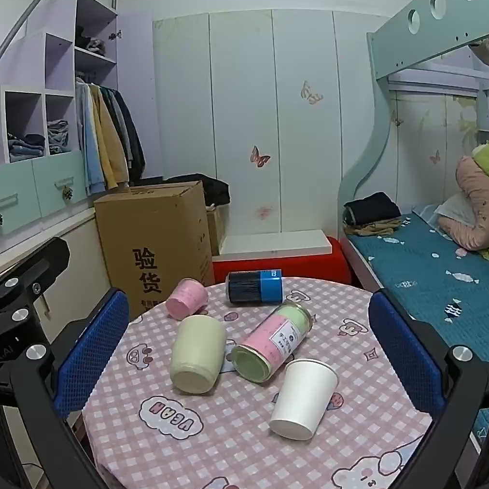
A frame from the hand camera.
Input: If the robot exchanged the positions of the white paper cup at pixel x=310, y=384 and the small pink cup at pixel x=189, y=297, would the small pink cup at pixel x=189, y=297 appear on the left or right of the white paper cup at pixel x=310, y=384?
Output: Right
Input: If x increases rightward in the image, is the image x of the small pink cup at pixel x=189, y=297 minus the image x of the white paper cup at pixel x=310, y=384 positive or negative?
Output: Negative
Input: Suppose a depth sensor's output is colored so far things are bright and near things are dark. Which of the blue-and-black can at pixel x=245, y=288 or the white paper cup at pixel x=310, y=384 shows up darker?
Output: The white paper cup
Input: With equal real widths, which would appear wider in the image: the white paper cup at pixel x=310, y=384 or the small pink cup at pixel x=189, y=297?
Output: The white paper cup
